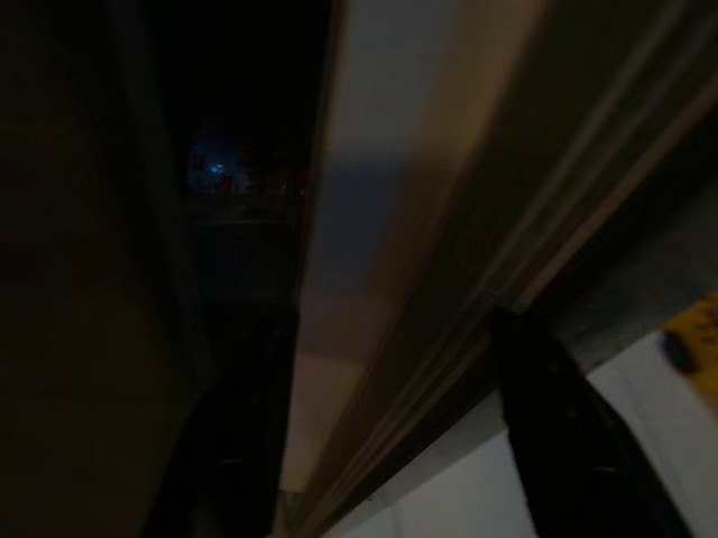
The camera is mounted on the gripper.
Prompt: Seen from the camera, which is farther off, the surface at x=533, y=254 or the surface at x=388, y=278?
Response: the surface at x=388, y=278

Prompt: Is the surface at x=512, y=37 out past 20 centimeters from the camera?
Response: nope

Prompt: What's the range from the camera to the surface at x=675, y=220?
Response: 7.9 centimeters

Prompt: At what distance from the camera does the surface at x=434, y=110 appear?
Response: 9.1 centimeters

